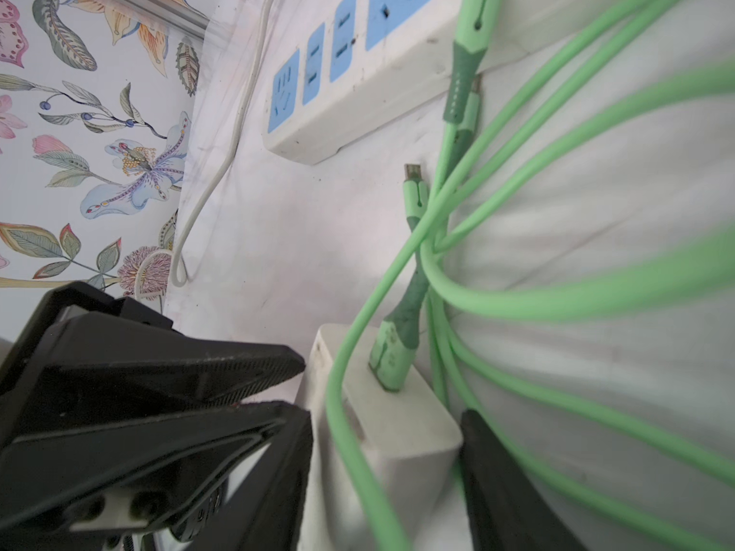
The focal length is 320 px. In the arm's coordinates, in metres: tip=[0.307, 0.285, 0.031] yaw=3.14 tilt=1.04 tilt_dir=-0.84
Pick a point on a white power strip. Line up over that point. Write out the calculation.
White power strip: pixel (369, 65)
Where the gripper would land: (388, 434)
Offset right in the image ≈ 0.001 m
Offset up in the image ≈ 0.113 m
Image right, in the arm's axes = (cos(yaw), sin(yaw)) = (cos(3.14), sin(3.14)) = (-1.000, 0.002)
Image up, in the arm's axes = (-sin(yaw), cos(yaw)) = (-0.002, -1.000)
Move = offset right × image right + offset up × image up = 0.001 × (-1.000, 0.002) + 0.113 × (-0.002, -1.000) = (-0.001, -0.113) m
Goal = tip + move = (0.307, 0.285) + (-0.001, -0.113) = (0.306, 0.172) m
Length of the move = √((-0.001)² + (-0.113)²) = 0.113 m
Lined up to begin with (within 0.02 m)? 0.113 ≥ 0.02, so no
